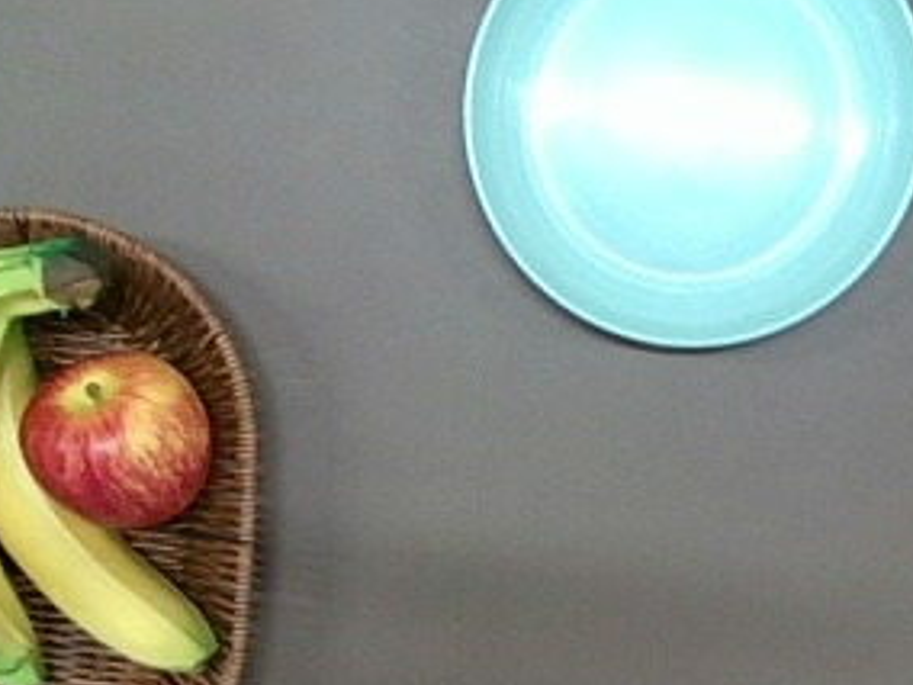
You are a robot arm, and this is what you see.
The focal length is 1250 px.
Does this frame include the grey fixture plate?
Nope
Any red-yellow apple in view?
Yep
